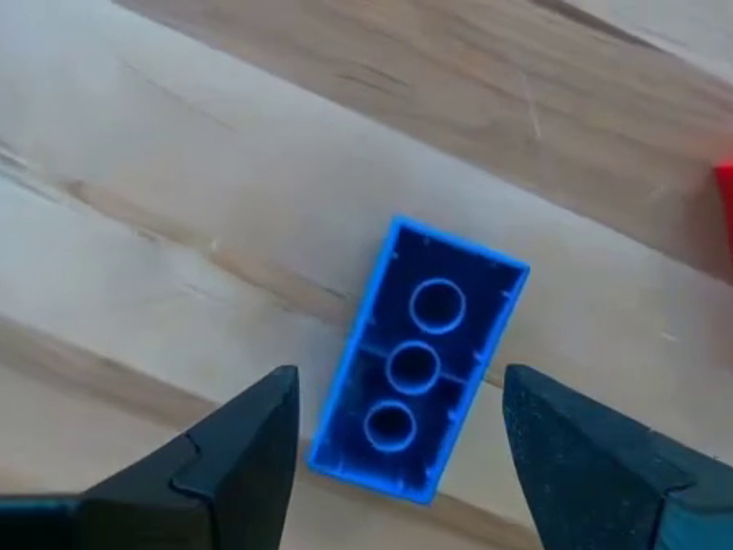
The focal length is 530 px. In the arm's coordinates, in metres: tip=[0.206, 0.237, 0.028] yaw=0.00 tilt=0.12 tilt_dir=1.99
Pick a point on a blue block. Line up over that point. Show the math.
Blue block: pixel (447, 285)
Spot straight below the gripper: (405, 355)
Gap right in the picture ≈ 0.010 m
Gap up in the picture ≈ 0.017 m
Picture right, in the arm's axes = (cos(yaw), sin(yaw)) = (cos(0.00), sin(0.00)) = (1.000, 0.000)
Picture up, in the arm's axes = (-sin(yaw), cos(yaw)) = (0.000, 1.000)
Move = gap right × picture right + gap up × picture up = 0.010 × (1.000, 0.000) + 0.017 × (0.000, 1.000) = (0.010, 0.017) m
Target = tip + move = (0.206, 0.237) + (0.010, 0.017) = (0.216, 0.254) m
Distance to move = √(0.010² + 0.017²) = 0.01972 m
Already lined up (within 0.02 m)? 0.01972 < 0.02, so yes
